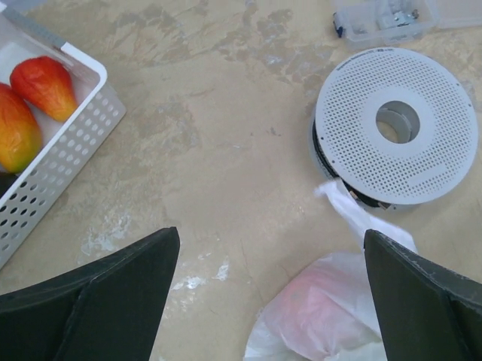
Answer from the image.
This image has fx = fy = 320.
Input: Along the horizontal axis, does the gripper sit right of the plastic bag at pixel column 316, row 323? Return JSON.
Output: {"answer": false}
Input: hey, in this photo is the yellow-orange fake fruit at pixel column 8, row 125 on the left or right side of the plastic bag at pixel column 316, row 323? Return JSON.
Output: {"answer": "left"}
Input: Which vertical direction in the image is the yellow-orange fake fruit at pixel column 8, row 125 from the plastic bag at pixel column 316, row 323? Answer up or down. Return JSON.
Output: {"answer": "up"}
